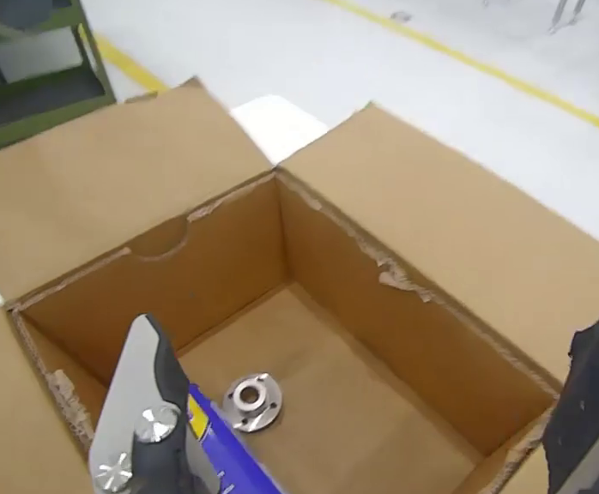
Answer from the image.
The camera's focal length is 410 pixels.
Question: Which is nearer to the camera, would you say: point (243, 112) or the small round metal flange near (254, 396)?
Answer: The small round metal flange near (254, 396).

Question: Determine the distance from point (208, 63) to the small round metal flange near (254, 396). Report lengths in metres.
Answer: It's about 2.235 metres.

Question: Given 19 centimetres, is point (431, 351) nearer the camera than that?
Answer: No

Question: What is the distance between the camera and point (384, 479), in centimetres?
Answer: About 33.4 centimetres.

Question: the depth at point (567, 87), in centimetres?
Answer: About 215.2 centimetres.

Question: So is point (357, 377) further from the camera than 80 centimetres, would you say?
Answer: No

